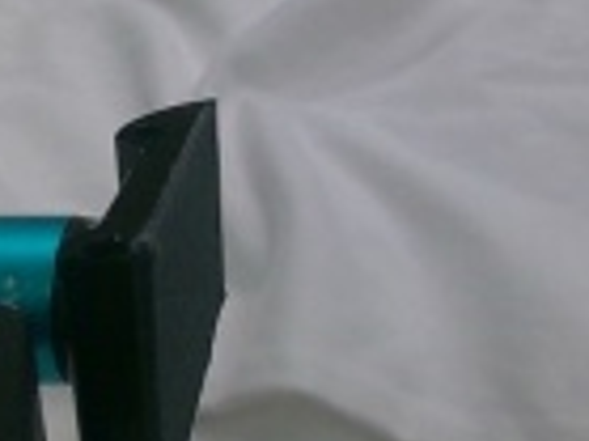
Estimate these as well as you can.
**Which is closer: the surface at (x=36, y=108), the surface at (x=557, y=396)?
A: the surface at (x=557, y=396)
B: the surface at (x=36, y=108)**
A: the surface at (x=557, y=396)

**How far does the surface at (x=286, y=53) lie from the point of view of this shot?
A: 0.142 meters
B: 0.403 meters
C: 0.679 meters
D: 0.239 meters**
D: 0.239 meters

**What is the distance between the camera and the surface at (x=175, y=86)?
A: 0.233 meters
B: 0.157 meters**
A: 0.233 meters

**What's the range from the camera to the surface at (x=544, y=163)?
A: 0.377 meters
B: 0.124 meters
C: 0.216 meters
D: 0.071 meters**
C: 0.216 meters

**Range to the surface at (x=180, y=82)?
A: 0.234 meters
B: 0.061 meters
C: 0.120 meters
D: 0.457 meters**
A: 0.234 meters

